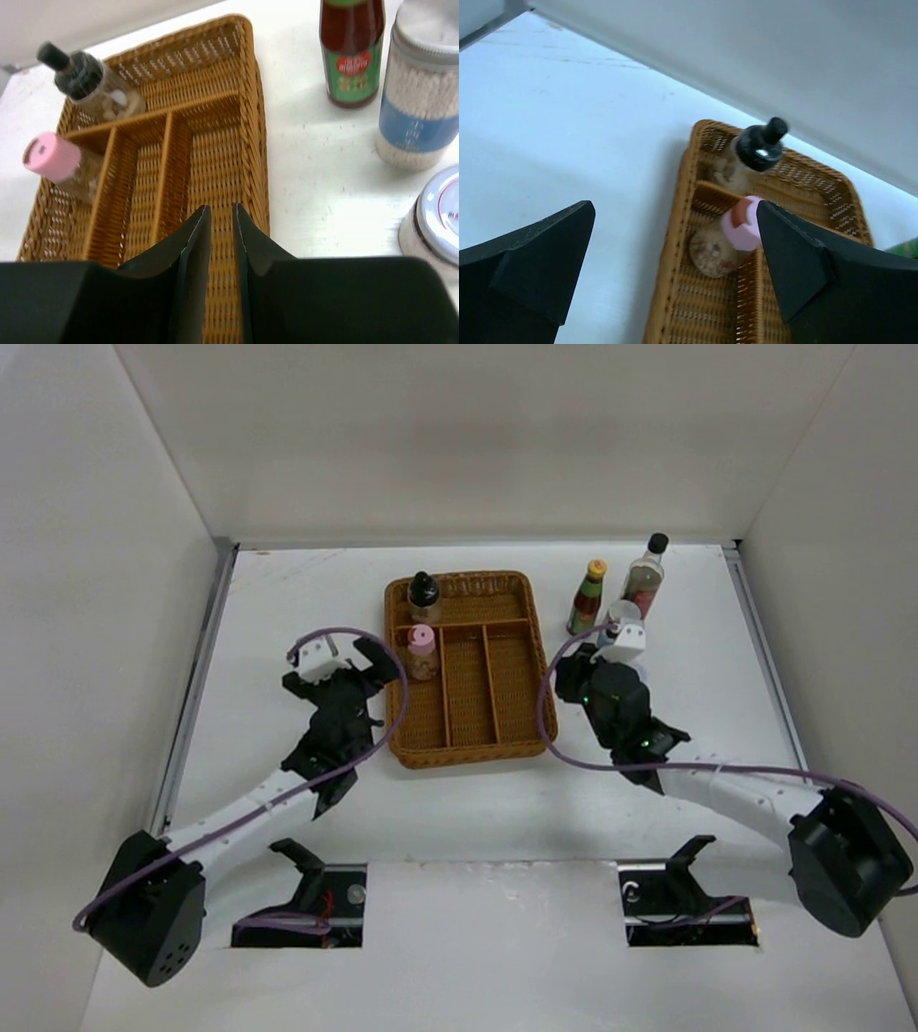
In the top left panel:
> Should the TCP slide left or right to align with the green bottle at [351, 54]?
Right, that's it.
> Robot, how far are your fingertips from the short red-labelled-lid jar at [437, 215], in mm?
That's about 123 mm.
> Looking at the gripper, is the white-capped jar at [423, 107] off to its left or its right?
My answer: right.
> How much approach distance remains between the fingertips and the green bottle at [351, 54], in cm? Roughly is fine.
15 cm more.
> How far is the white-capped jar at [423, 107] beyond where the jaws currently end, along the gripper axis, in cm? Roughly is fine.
The white-capped jar at [423, 107] is 7 cm ahead.
